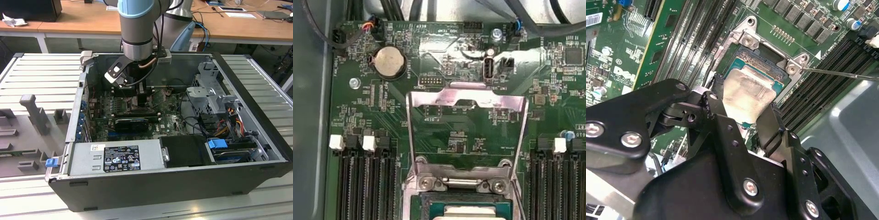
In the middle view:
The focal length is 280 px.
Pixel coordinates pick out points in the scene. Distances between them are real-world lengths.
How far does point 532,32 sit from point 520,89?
3.6cm

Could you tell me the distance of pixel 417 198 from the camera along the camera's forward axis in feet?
0.588

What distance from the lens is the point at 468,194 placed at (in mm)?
164

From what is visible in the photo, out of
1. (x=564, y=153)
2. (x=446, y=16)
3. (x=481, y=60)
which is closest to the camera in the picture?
(x=564, y=153)

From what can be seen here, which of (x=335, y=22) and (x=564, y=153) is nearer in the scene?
(x=564, y=153)

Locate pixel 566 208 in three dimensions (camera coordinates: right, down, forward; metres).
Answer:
(0.080, 0.062, 0.170)

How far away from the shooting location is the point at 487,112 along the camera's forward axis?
18.5cm

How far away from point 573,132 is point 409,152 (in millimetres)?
108

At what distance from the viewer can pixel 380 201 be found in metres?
0.181

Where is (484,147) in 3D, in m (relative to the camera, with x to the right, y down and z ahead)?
(0.030, 0.024, 0.182)

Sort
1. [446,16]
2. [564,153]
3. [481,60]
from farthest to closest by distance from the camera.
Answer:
[446,16] → [481,60] → [564,153]

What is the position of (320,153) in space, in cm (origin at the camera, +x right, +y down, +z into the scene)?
(-7.7, 2.8, 18.4)

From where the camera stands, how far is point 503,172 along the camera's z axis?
0.177 metres

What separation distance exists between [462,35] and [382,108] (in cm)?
7.3

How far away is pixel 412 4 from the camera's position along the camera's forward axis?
0.215 metres

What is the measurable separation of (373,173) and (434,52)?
8.9cm

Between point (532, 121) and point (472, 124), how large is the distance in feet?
0.129

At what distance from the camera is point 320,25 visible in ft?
0.606

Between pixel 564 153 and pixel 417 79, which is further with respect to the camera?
pixel 417 79

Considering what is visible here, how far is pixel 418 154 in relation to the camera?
18.5cm

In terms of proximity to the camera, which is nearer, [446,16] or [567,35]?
[567,35]

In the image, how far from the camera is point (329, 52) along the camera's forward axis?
7.67 inches

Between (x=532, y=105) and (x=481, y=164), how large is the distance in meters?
0.051
